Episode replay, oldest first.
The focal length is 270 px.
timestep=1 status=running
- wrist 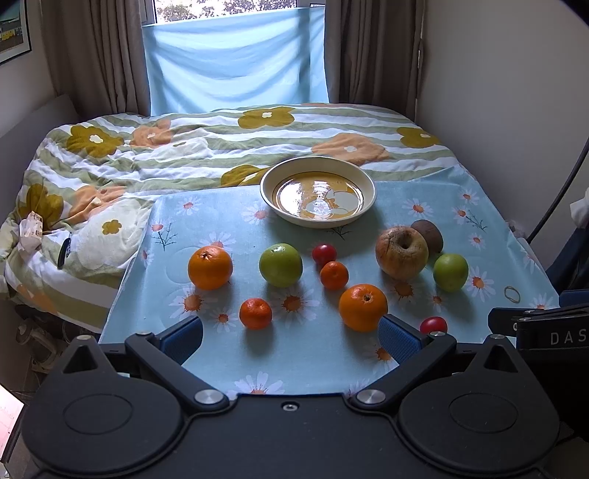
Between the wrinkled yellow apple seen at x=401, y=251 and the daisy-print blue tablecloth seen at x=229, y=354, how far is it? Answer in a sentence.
The distance is about 24.4 cm.
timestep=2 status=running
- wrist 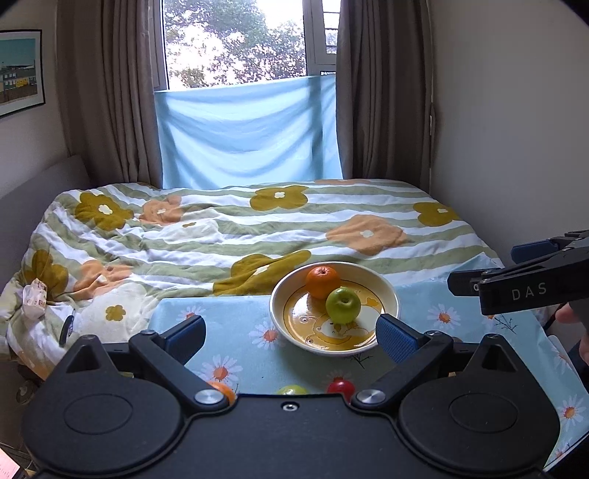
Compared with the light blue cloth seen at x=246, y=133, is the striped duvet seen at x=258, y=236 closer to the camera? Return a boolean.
True
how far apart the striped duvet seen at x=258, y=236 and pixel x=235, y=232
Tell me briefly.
Straight line: 9.8 cm.
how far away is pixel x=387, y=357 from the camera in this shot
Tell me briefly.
About 35.1 cm from the camera.
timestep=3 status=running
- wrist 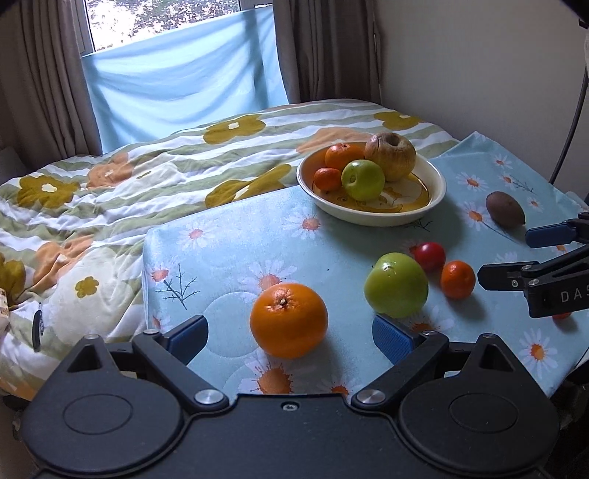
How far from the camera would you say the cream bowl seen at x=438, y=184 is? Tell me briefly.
Estimated at 31.4 cm.
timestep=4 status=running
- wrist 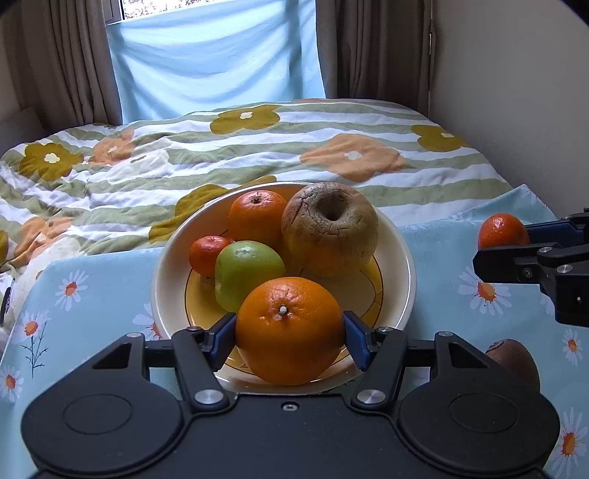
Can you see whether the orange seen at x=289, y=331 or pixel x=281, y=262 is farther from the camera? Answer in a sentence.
Pixel x=281, y=262 is the more distant one.
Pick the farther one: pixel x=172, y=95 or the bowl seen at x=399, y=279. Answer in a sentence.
Pixel x=172, y=95 is farther.
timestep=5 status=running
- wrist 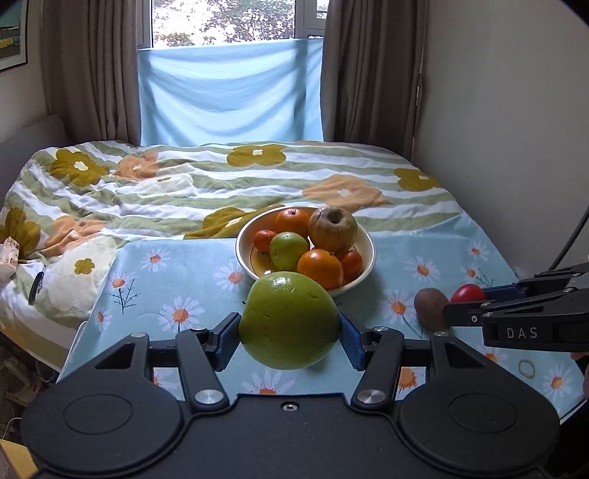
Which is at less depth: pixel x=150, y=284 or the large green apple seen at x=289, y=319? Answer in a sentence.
The large green apple seen at x=289, y=319 is closer.
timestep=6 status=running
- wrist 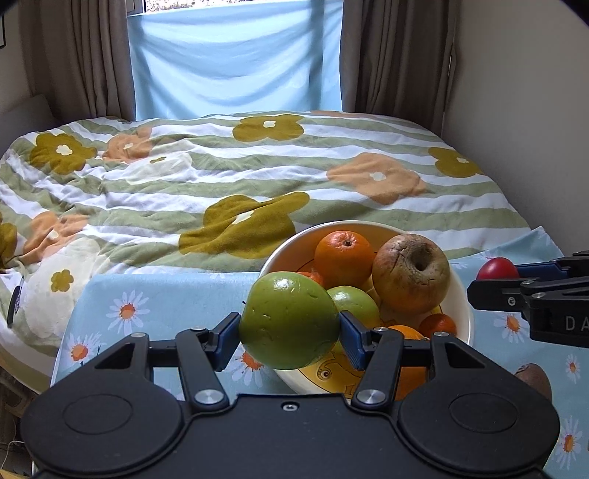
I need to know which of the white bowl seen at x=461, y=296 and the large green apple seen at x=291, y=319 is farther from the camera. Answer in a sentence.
The white bowl is farther.
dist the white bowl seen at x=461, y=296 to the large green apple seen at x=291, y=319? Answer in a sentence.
The distance is about 19.3 cm.
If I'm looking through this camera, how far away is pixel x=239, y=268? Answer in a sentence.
I'd estimate 50.7 cm.
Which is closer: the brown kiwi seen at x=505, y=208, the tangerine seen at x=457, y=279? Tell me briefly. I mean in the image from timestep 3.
Should be the tangerine.
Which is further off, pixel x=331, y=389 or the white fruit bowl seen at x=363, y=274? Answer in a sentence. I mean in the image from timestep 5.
I'd go with the white fruit bowl seen at x=363, y=274.
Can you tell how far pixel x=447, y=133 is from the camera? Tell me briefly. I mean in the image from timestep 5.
Around 107.6 cm.
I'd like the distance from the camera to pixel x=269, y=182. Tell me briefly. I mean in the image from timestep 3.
69.7 cm, roughly.
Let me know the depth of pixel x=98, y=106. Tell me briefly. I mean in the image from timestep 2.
About 112.5 cm.
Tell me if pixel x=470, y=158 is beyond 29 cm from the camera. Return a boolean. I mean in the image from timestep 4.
True
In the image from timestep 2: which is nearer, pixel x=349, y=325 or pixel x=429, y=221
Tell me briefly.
Pixel x=349, y=325, I think.
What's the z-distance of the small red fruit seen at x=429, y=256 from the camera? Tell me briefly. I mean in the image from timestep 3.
Depth: 24.4 cm.
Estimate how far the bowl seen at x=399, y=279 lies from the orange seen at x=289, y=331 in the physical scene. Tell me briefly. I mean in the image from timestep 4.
Close to 10.9 cm.
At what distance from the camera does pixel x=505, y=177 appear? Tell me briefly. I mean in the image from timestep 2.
82.1 cm from the camera.
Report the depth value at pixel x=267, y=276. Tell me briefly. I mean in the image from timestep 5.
Close to 13.7 cm.
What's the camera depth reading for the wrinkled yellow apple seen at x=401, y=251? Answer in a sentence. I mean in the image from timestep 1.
I'd estimate 32.4 cm.
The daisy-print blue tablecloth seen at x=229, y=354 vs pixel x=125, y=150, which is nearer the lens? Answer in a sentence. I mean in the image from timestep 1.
The daisy-print blue tablecloth seen at x=229, y=354 is the nearer one.
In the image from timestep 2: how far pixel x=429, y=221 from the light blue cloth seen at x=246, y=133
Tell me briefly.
Approximately 113.4 cm.
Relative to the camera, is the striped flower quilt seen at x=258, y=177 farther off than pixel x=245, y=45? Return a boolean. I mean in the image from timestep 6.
False
